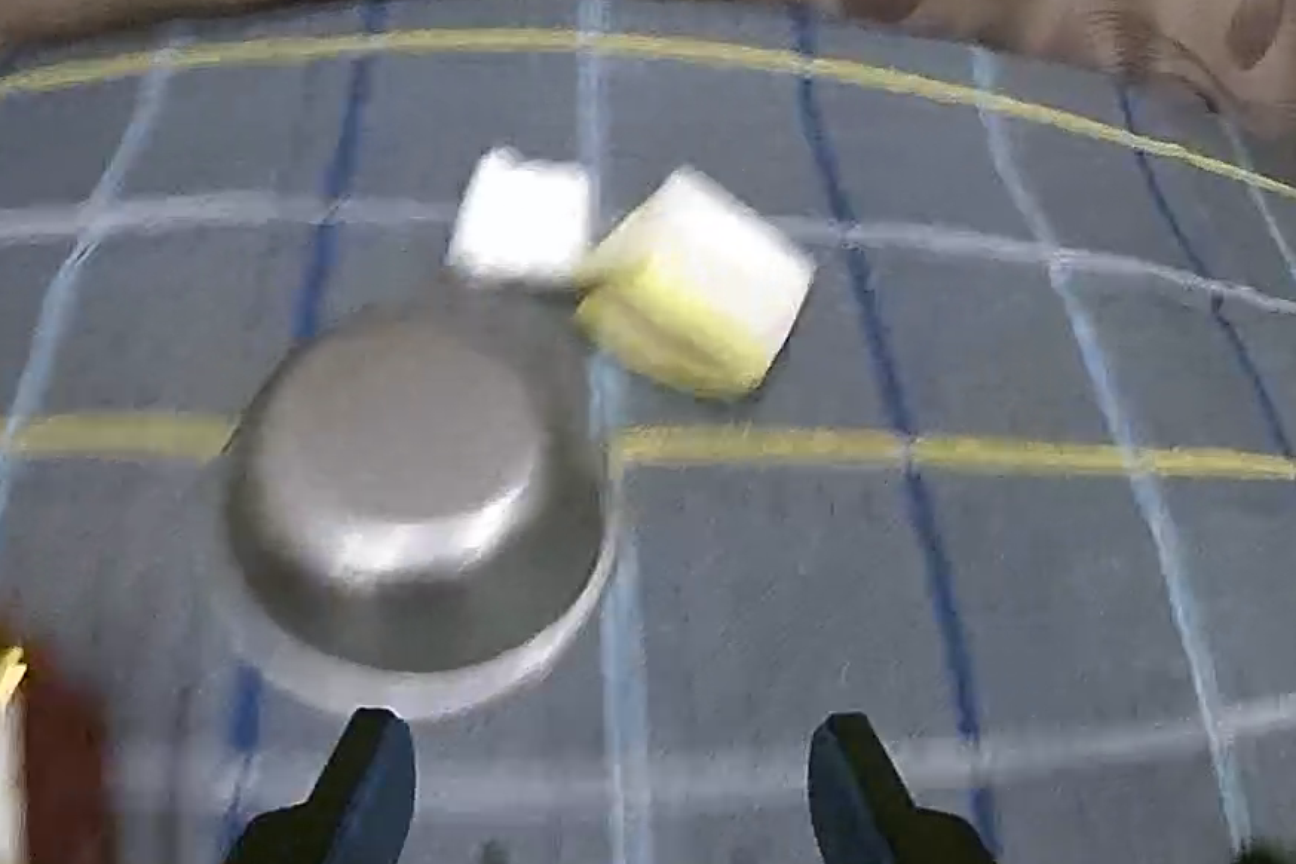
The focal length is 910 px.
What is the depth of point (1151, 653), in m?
0.272
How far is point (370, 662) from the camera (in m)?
0.239
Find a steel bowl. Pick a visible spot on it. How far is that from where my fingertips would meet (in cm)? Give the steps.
Where the fingertips would meet: pixel (606, 719), depth ~ 13.1 cm
Steel bowl: pixel (413, 486), depth ~ 23.2 cm
Forward = object depth - fingertip depth = 23.2 - 13.1 = 10.1 cm
Right of the fingertips ~ -5.0 cm
Down from the fingertips ~ -3.4 cm
Straight-line distance = sqrt(forward**2 + right**2 + down**2) = sqrt(10.1**2 + (-5.0)**2 + (-3.4)**2) = 11.8 cm
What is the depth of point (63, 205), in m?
0.326
